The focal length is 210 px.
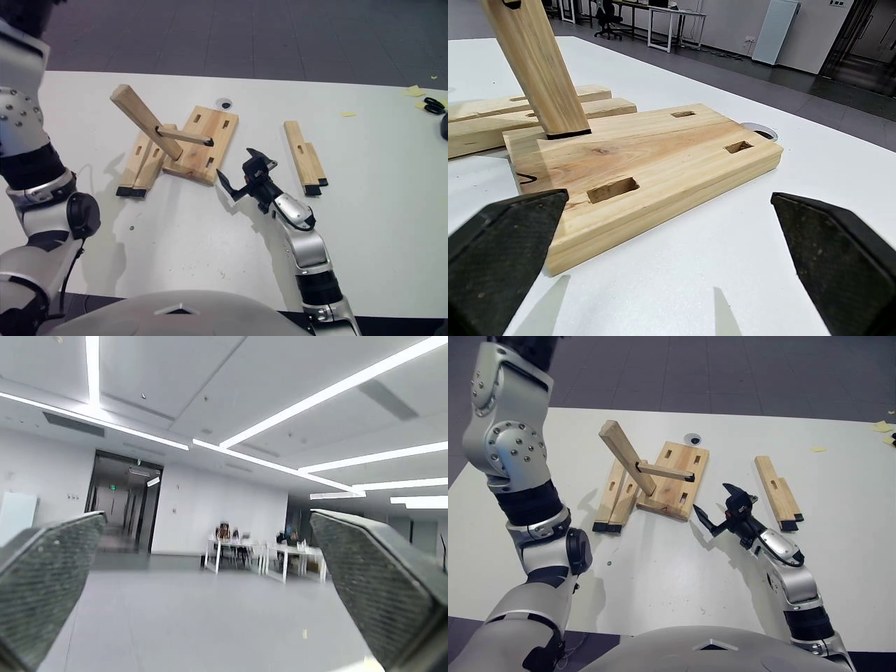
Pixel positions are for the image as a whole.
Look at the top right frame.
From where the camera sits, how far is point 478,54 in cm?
41.1

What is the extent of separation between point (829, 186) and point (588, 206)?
24.4 centimetres

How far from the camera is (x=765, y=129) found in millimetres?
316

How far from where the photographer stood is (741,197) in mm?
196

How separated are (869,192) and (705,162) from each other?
7.59 inches

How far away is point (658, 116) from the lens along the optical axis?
0.244 meters

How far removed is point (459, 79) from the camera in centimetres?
31.2

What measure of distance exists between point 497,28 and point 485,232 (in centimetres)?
15.0

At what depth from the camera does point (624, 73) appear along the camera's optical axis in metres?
0.441

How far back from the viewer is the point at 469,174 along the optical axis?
0.559 feet

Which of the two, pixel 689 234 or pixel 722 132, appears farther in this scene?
pixel 722 132

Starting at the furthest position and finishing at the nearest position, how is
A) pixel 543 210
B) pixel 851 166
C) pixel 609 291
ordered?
pixel 851 166 → pixel 609 291 → pixel 543 210

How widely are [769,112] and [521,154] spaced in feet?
1.235

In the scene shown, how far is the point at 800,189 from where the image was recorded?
0.218 meters

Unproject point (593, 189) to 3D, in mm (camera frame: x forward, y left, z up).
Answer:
(143, 52, -6)

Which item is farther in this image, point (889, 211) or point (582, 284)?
point (889, 211)

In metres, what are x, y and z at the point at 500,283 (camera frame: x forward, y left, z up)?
(0.061, 0.049, -0.030)
